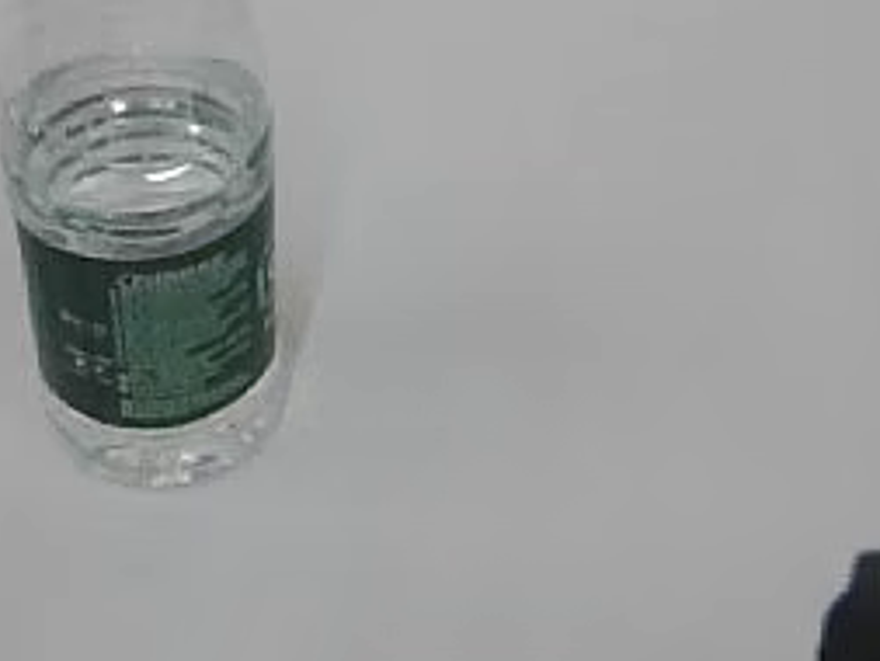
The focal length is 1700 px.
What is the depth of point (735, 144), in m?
0.52
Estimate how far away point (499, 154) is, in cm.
51.2
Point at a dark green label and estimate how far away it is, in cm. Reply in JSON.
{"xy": [151, 346], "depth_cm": 38.0}
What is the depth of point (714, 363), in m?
0.45
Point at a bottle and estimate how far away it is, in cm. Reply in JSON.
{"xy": [137, 109], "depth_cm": 35.4}
